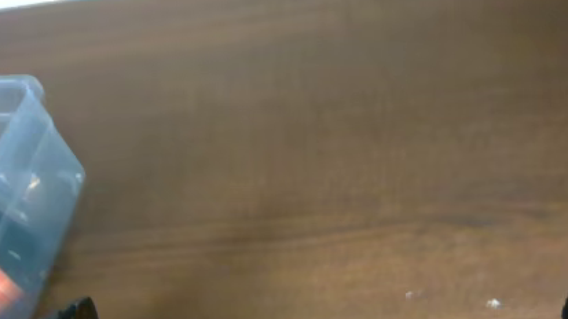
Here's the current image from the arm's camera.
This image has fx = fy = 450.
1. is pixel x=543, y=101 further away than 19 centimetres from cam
yes
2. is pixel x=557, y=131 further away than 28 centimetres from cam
yes
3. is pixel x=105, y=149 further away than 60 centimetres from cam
no
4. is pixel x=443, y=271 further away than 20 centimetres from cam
yes
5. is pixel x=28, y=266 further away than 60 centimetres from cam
no
